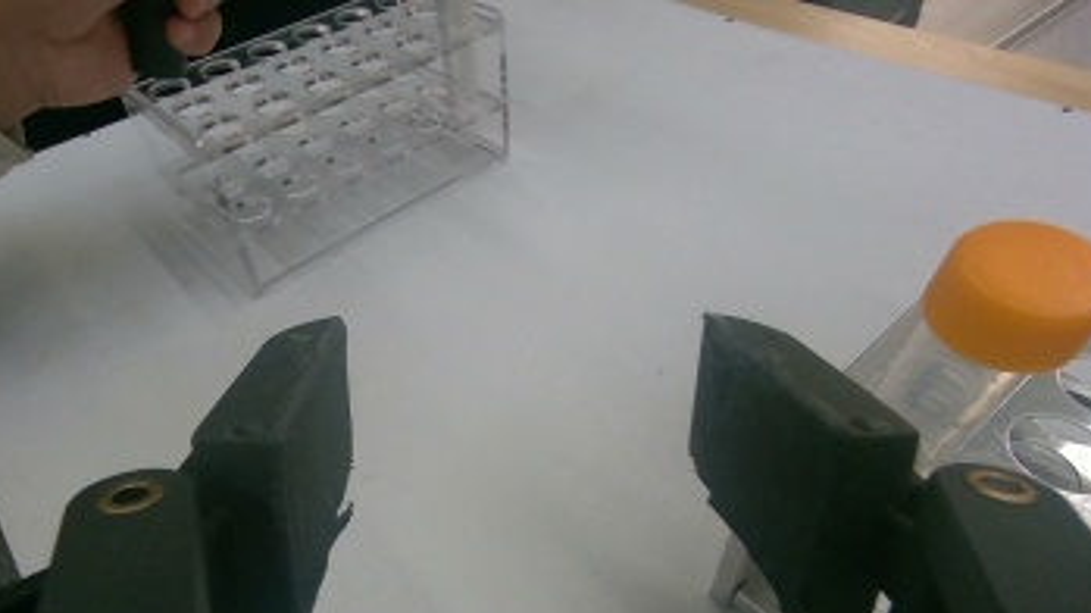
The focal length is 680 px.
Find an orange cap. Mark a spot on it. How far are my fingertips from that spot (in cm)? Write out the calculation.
Where the fingertips would meet: pixel (528, 414), depth ~ 11.2 cm
Orange cap: pixel (1023, 289), depth ~ 9.2 cm
Forward = object depth - fingertip depth = 9.2 - 11.2 = -2.0 cm
Right of the fingertips ~ 6.7 cm
Down from the fingertips ~ -1.8 cm
Total distance = sqrt(forward**2 + right**2 + down**2) = sqrt((-2.0)**2 + 6.7**2 + (-1.8)**2) = 7.2 cm
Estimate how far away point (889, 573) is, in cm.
7.6
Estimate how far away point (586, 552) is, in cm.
20.8
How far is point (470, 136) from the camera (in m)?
0.35
